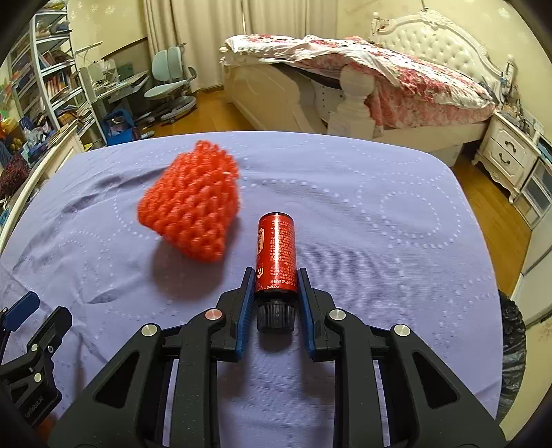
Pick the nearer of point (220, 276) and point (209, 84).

point (220, 276)

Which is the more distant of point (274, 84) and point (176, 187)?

point (274, 84)

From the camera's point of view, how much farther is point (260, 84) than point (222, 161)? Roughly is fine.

35 inches

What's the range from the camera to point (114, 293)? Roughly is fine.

5 inches

